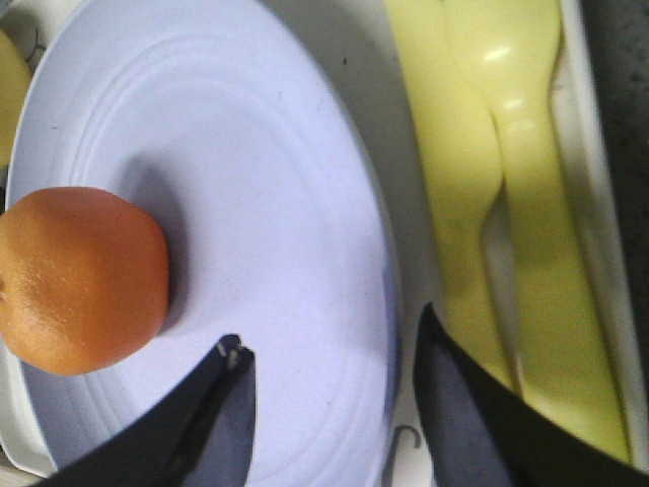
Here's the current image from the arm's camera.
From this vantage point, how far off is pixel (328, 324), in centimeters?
16.9 cm
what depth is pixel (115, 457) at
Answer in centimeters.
6.9 cm
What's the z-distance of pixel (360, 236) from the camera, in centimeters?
15.6 cm
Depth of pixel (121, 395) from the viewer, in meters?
0.247 m
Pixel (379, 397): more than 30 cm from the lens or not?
no
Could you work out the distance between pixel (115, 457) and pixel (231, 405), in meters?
0.023 m
